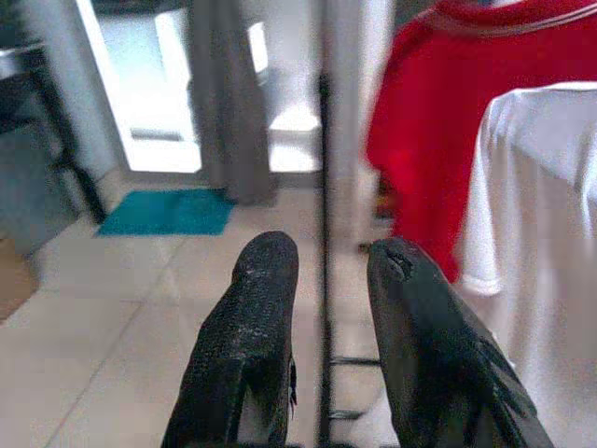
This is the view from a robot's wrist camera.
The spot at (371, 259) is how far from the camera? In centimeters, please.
9.1 cm.

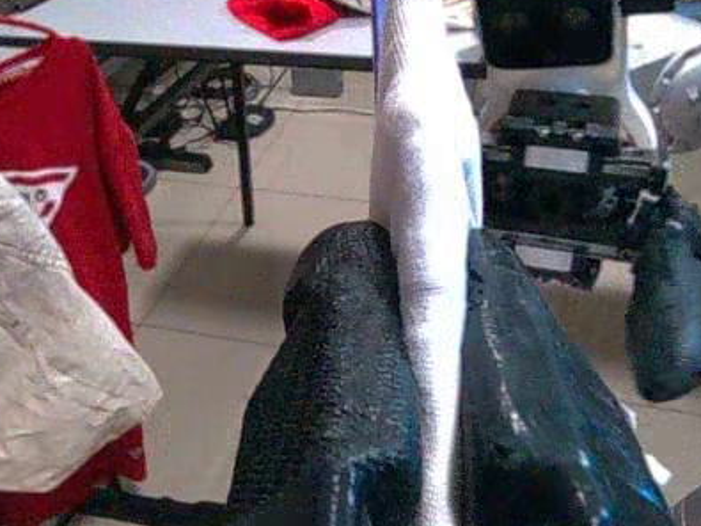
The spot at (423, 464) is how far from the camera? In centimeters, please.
6.5 cm.

